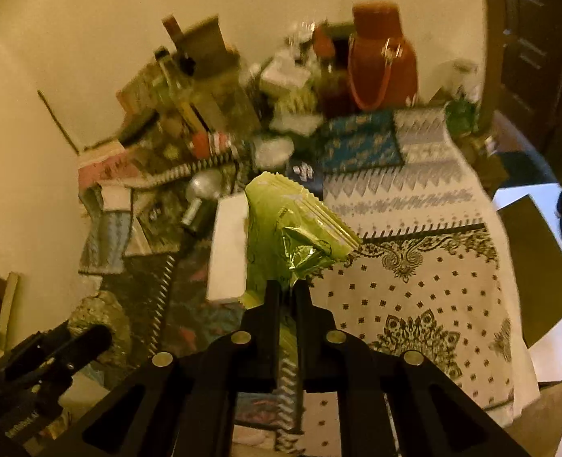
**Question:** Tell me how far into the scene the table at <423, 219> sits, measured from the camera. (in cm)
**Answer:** 25.6 centimeters

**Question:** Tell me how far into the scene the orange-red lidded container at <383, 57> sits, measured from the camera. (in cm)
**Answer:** 24.1 centimeters

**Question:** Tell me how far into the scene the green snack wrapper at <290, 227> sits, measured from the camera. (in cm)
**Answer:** 10.8 centimeters

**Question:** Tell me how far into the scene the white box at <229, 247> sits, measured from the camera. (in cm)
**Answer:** 31.0 centimeters

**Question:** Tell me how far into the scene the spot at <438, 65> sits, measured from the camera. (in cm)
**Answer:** 48.8 centimeters

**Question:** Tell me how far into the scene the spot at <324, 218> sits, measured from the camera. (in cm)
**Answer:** 11.2 centimeters

